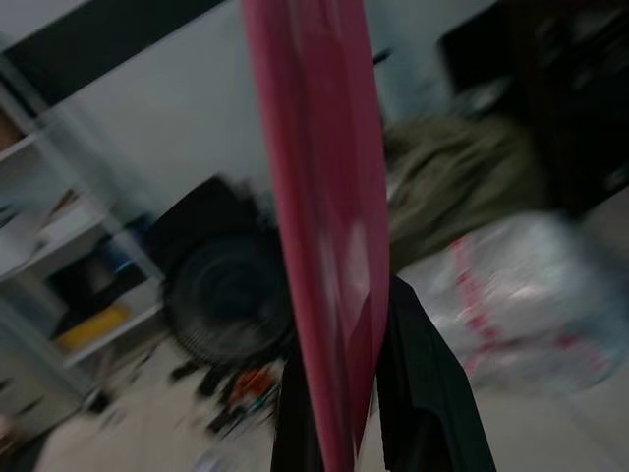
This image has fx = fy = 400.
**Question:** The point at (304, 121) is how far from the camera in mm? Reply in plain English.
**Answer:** From where the picture was taken, the point at (304, 121) is about 72 mm away.

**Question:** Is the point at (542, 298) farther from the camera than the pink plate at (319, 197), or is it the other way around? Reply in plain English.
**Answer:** From the camera's viewpoint, the farther of the point at (542, 298) and the pink plate at (319, 197) is the point at (542, 298).

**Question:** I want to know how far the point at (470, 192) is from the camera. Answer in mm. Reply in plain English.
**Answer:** From the lens, the point at (470, 192) is about 945 mm away.

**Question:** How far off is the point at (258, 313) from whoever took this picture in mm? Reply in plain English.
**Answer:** The z-distance from the camera to the point at (258, 313) is 889 mm.

